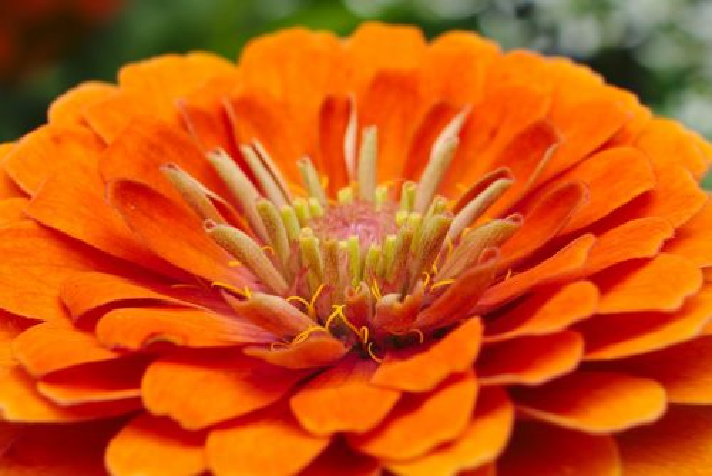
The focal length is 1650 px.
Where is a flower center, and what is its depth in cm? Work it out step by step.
Pixel: (355, 247)
Endpoints: (207, 230), (497, 255)
Span in the image = sqrt((497 - 207)^2 + (255 - 230)^2) = 291 px
Physical span: about 3.1 cm
Distance = focal length * physical span / span in the image = 1650 * 3.1 / 291 = 17.6 cm
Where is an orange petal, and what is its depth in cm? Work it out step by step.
Pixel: (174, 328)
Endpoints: (97, 327), (271, 335)
Span in the image = sqrt((271 - 97)^2 + (335 - 327)^2) = 174 px
Physical span: about 1.6 cm
Distance = focal length * physical span / span in the image = 1650 * 1.6 / 174 = 15.2 cm
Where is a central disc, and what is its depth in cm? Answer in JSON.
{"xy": [358, 223], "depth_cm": 18.7}
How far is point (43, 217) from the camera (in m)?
0.169
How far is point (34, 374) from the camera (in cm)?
14.9
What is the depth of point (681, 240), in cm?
16.7
